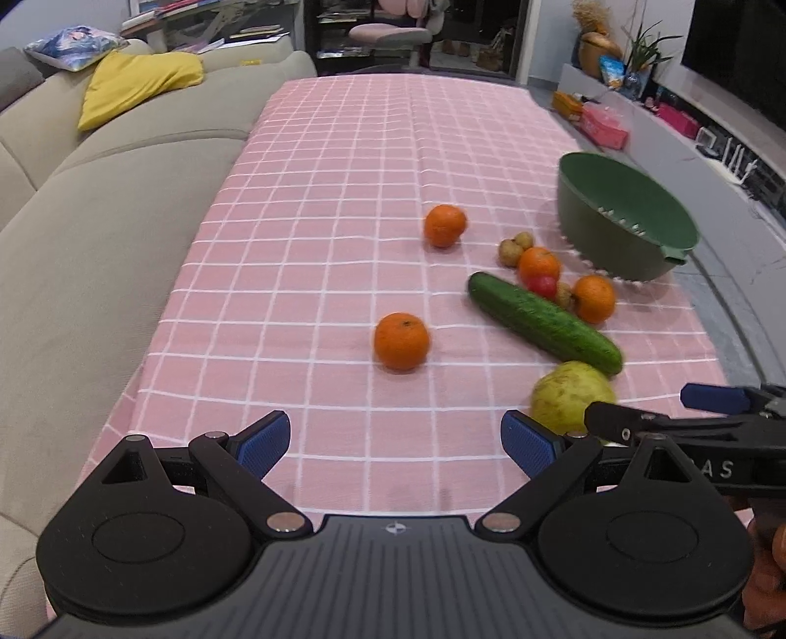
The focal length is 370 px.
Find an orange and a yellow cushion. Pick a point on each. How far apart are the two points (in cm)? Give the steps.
Orange: pixel (402, 341), depth ≈ 27.1 cm
Yellow cushion: pixel (140, 81), depth ≈ 74.5 cm
Offset across the image ≈ 113.9 cm
Depth offset = 74.5 − 27.1 = 47.4 cm
Distance = √(offset across the image² + depth offset²) = √(113.9² + 47.4²) = 123.4 cm
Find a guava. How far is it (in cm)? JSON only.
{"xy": [569, 395], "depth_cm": 21.9}
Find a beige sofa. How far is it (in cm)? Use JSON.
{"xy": [98, 221], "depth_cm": 41.0}
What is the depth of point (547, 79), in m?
2.330
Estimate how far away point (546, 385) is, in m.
0.235
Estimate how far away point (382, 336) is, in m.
0.275
